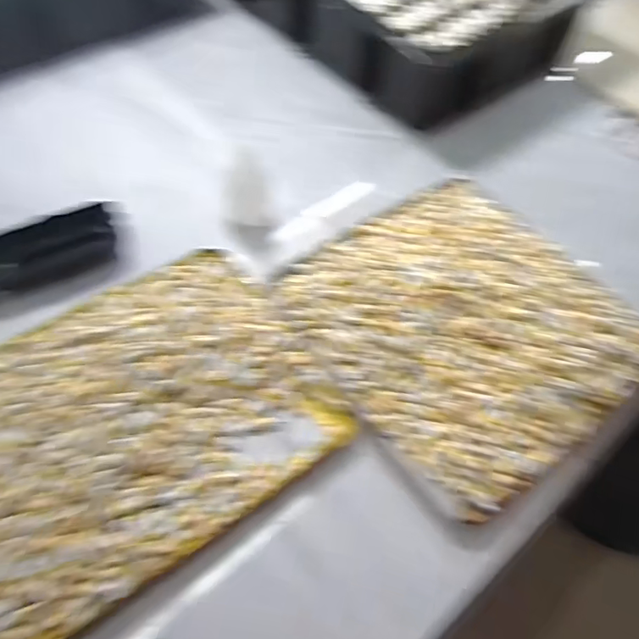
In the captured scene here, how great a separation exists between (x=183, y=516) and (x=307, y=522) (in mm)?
77

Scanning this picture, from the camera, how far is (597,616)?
713 millimetres

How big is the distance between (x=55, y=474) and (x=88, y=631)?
0.09 meters

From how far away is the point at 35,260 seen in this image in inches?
16.23

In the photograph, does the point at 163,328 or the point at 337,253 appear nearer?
the point at 163,328

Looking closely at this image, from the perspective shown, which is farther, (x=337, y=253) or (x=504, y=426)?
(x=337, y=253)

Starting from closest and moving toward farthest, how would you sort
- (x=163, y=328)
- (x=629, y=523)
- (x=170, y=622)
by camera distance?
1. (x=170, y=622)
2. (x=163, y=328)
3. (x=629, y=523)

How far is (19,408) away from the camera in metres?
0.33

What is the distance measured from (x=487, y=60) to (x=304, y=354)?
0.38 meters

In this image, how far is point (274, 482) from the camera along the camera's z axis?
0.33 metres

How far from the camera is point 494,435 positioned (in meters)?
0.34

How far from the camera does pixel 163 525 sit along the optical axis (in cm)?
31.1

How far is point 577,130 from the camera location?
55.8 cm

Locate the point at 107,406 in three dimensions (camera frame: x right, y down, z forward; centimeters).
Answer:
(-14.0, 5.7, 33.7)

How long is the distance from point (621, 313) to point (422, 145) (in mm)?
268

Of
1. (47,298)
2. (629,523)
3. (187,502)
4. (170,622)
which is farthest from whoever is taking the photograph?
(629,523)

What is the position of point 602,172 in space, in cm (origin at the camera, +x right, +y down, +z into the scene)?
(30.2, -15.7, 53.9)

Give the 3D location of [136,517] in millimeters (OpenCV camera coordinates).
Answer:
(-110, 119, 309)

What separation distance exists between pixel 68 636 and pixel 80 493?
0.238ft

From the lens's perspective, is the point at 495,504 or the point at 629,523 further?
the point at 629,523

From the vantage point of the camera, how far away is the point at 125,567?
0.29 meters

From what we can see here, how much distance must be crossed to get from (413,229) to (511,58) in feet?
0.86

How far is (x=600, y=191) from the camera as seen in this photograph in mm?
532
